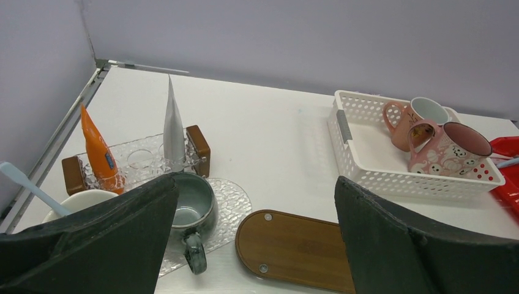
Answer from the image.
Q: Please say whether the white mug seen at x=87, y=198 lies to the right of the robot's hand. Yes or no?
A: no
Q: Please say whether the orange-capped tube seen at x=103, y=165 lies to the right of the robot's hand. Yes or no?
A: no
